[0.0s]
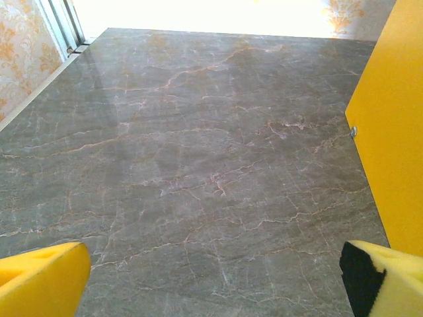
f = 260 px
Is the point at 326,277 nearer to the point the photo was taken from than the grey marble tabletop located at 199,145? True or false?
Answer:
True.
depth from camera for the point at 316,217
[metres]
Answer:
0.189m.
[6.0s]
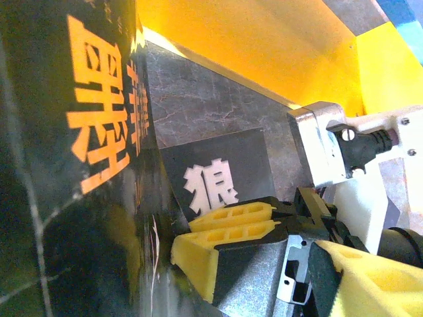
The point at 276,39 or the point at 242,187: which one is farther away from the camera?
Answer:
The point at 276,39.
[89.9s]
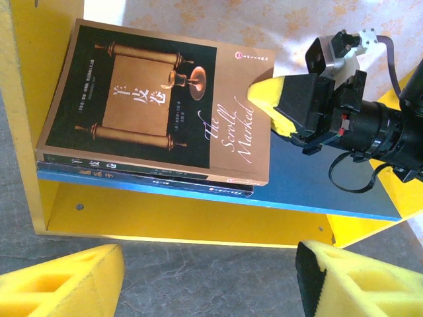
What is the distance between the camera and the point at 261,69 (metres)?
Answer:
0.278m.
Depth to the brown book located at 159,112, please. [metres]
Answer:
0.247m.
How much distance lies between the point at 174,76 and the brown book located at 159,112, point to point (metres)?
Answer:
0.043m.
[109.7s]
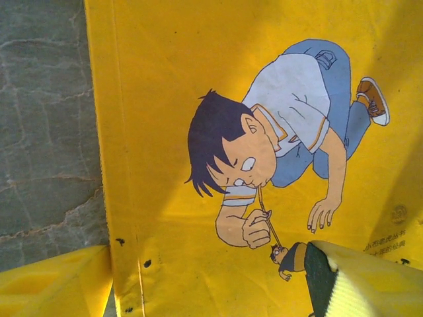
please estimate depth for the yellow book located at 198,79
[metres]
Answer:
0.090m.
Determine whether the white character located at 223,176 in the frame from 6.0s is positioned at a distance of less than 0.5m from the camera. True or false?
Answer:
True.
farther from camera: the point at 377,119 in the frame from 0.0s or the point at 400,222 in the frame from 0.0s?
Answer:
The point at 377,119 in the frame from 0.0s.
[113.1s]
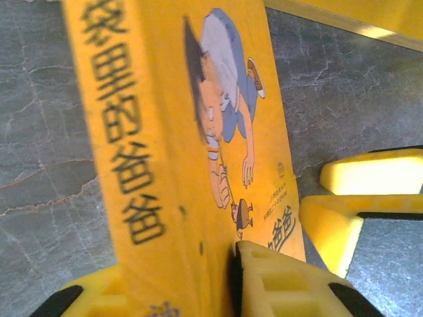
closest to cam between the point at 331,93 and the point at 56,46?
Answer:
The point at 56,46.
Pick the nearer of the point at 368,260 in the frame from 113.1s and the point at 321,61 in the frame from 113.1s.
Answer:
The point at 368,260 in the frame from 113.1s.
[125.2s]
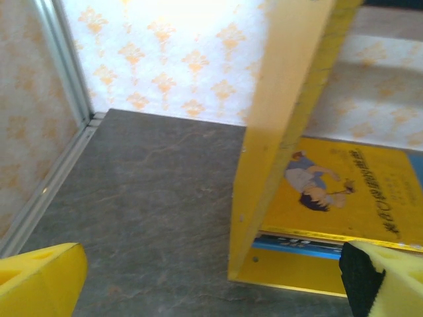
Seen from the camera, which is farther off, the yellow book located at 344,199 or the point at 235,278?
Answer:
The point at 235,278.
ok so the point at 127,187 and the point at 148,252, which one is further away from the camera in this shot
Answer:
The point at 127,187.
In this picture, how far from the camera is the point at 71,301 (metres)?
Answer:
0.088m.
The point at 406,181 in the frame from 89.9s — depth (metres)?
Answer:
0.283m.
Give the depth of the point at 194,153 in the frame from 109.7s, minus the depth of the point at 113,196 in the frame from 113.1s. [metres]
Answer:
0.038m.
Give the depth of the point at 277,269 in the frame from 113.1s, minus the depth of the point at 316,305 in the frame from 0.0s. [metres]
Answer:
-0.079m.
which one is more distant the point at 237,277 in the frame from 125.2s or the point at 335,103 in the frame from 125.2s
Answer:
The point at 335,103 in the frame from 125.2s.
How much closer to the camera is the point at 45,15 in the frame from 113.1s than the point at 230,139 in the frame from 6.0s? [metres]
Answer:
0.101m.
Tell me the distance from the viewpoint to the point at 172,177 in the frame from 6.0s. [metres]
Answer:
0.185m.
